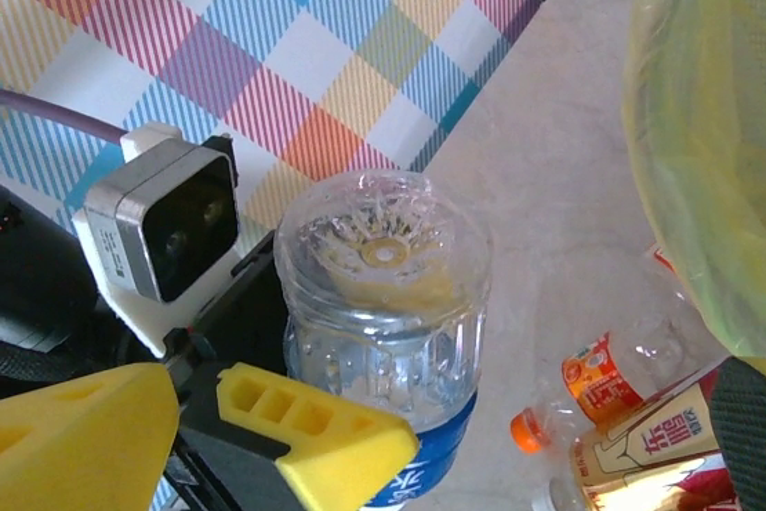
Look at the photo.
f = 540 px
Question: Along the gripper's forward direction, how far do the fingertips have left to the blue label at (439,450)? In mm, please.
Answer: The blue label at (439,450): 59 mm.

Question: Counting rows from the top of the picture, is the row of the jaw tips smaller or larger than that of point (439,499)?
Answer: The row number is smaller for the jaw tips.

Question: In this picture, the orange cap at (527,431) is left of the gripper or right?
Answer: From what I can see, right.

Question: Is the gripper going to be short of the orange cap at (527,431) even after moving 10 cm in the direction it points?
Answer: Yep

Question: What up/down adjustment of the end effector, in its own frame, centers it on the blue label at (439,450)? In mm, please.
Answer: Shift 92 mm down.

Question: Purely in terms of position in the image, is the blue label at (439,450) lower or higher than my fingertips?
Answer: In the image, the blue label at (439,450) appears lower than the fingertips.

